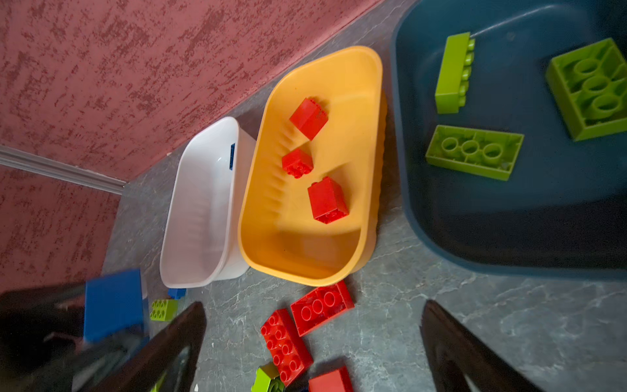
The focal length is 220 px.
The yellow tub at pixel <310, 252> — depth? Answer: 27.6 cm
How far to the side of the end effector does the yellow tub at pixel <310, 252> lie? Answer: 0.3 cm to the right
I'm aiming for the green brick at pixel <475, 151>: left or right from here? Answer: Right
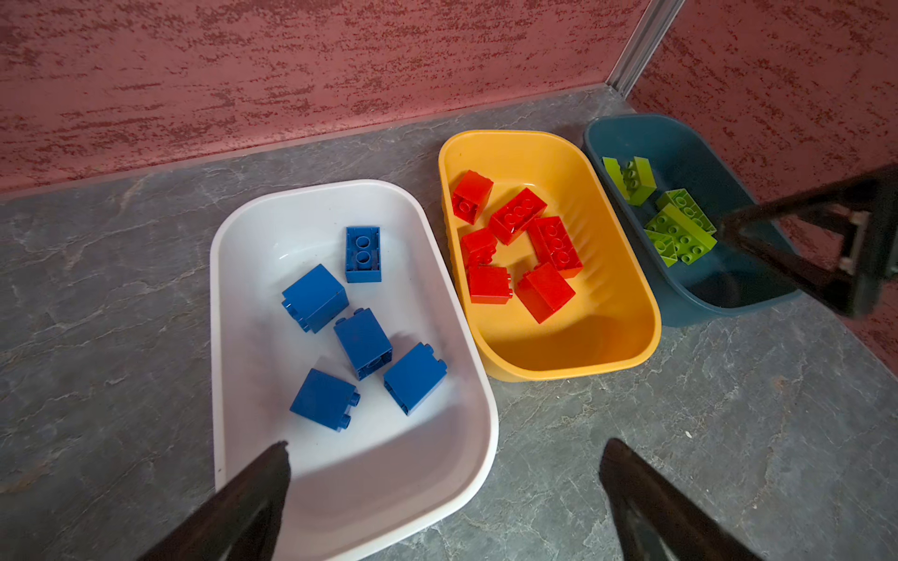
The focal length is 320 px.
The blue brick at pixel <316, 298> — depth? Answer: 25.7 cm
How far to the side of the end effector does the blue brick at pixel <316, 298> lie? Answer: 10.2 cm to the left
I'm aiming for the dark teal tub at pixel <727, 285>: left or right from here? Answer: Right
